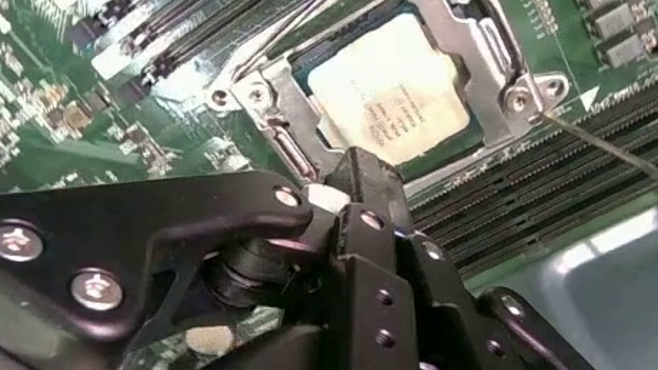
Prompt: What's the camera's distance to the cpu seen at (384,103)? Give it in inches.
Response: Estimated at 7.1 inches.

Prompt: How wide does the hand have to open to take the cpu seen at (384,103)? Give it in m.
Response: It measures about 0.047 meters.

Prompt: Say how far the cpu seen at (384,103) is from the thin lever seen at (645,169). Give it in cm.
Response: I'd say 9.8 centimeters.

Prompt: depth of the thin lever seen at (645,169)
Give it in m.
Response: Its depth is about 0.199 meters.

